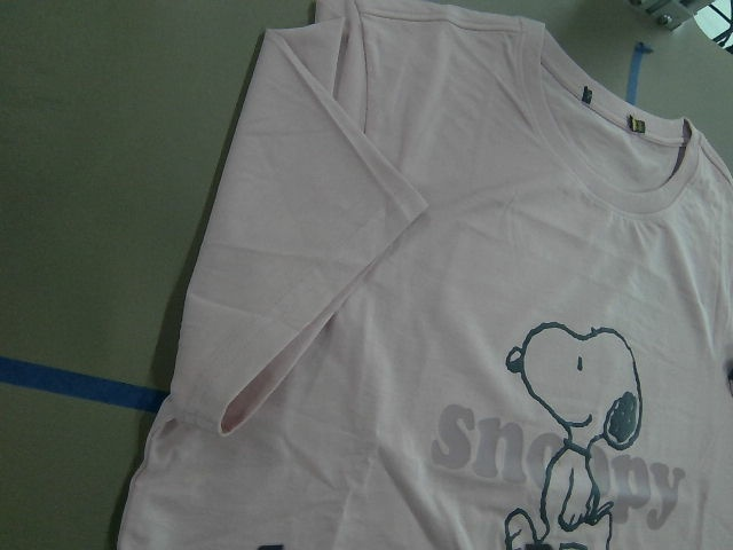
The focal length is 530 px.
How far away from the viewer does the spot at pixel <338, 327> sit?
0.285 meters
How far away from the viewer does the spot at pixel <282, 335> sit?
0.268 meters
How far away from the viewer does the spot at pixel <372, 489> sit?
0.279 meters
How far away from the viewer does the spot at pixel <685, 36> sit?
0.462 meters
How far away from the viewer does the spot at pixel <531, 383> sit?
0.336 meters
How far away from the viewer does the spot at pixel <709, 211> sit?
0.440 meters
